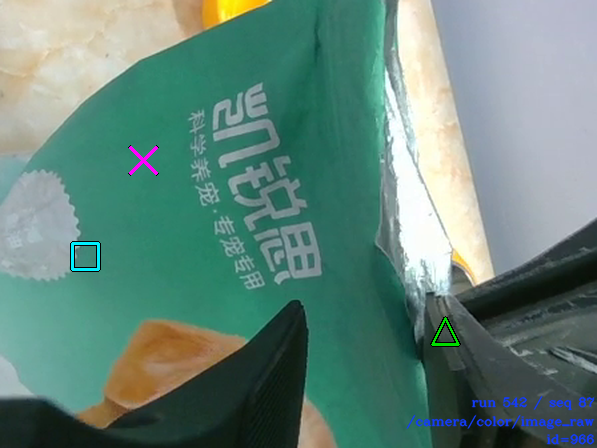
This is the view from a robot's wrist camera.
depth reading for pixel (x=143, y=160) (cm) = 19.1
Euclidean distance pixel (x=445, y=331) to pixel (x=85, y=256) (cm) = 13.8
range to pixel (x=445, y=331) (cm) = 11.7
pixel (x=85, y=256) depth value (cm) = 20.8
